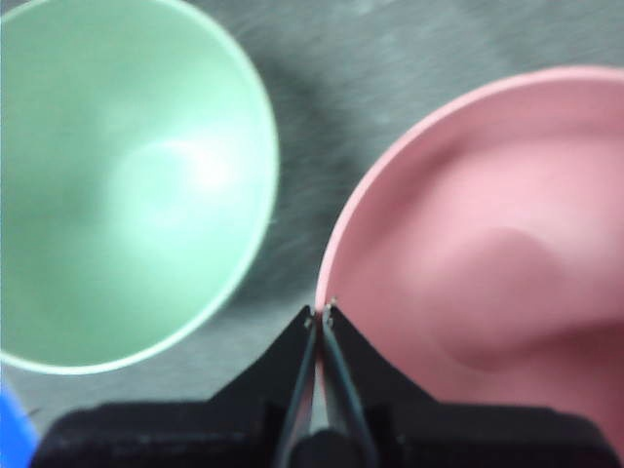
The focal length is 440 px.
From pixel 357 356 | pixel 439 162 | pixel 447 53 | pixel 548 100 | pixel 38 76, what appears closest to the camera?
pixel 357 356

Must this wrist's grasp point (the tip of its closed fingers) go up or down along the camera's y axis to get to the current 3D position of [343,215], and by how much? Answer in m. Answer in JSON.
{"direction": "up", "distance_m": 0.031}

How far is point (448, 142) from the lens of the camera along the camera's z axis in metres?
0.140

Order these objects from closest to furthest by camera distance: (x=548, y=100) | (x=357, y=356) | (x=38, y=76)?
(x=357, y=356), (x=548, y=100), (x=38, y=76)

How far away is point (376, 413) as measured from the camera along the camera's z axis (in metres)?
0.069

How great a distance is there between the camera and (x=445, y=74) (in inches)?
8.74

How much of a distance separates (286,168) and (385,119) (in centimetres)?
5.6

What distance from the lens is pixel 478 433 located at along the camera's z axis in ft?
0.179

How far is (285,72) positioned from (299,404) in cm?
18.3

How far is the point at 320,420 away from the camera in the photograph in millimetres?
210

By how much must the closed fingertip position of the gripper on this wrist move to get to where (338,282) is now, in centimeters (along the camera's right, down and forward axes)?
(0.6, -1.0, 0.4)

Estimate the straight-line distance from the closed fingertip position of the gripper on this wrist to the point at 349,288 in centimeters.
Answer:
1.9

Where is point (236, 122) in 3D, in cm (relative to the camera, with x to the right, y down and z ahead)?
(-4.0, -5.3, 21.0)

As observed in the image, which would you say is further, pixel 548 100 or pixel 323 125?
pixel 323 125

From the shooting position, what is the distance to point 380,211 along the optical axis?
145 millimetres

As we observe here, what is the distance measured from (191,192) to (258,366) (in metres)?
0.153

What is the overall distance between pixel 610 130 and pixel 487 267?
0.064 meters

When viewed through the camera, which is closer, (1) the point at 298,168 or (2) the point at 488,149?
(2) the point at 488,149

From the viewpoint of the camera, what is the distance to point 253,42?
23.2 cm

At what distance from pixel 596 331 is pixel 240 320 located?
154 mm

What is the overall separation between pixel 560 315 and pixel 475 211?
0.051m

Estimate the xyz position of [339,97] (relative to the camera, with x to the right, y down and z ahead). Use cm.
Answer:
(1.0, -7.0, 22.6)

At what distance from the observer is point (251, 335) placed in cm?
22.1

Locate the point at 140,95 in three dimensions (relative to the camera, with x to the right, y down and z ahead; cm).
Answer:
(-8.8, -6.8, 21.7)

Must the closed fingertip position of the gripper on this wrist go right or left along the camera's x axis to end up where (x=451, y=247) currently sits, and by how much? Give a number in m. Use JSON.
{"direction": "right", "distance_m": 0.052}

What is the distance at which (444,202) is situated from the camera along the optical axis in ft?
0.540

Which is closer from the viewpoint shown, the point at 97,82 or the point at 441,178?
the point at 441,178
